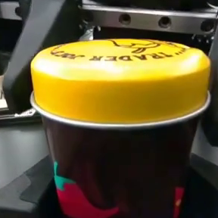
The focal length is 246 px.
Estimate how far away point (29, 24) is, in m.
0.09
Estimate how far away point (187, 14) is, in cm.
11.6
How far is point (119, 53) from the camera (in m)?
0.06
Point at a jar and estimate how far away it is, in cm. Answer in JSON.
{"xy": [118, 135], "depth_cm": 5.6}
